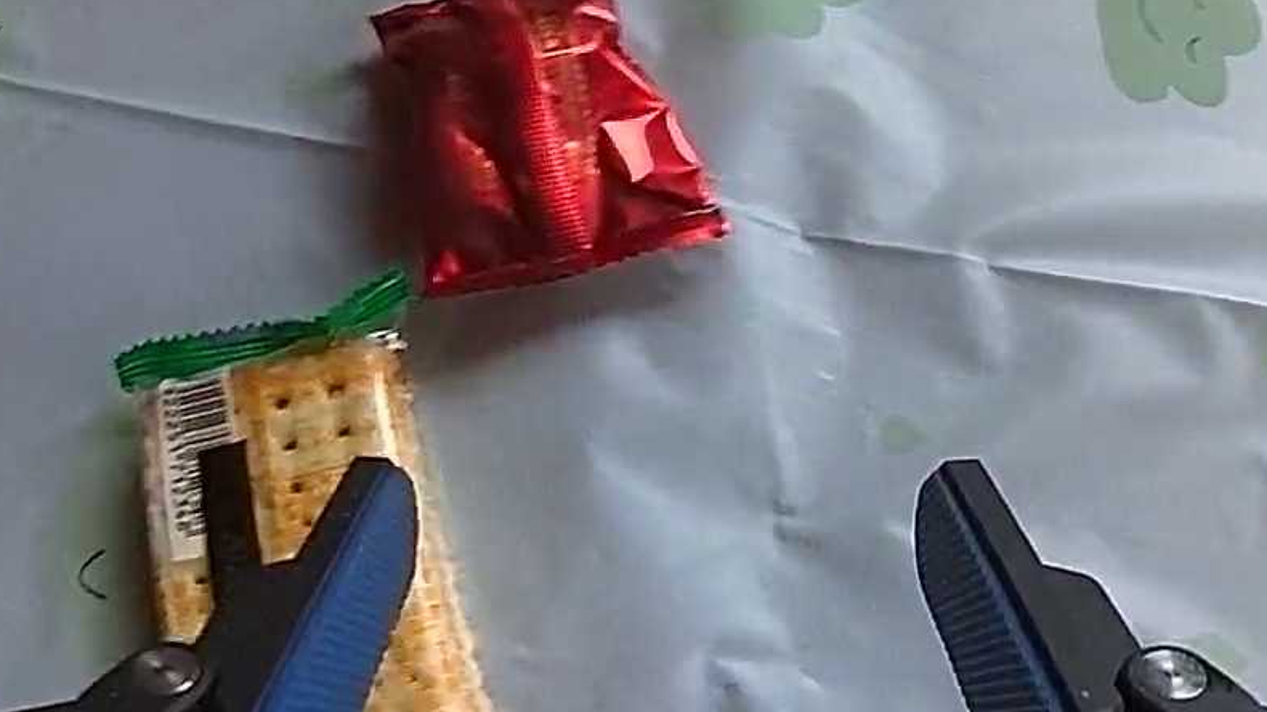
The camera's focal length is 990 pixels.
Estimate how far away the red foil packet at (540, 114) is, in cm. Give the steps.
Physical span ≈ 4.8 cm
Opposite edges: (409, 149), (654, 85)
Apparent span = √((654 − 409)² + (149 − 85)²) = 253 px
Depth = focal length × physical span ÷ apparent span = 990 × 4.8 ÷ 253 = 18.8 cm
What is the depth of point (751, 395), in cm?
17.0
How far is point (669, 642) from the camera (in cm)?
14.9
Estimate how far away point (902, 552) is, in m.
0.156
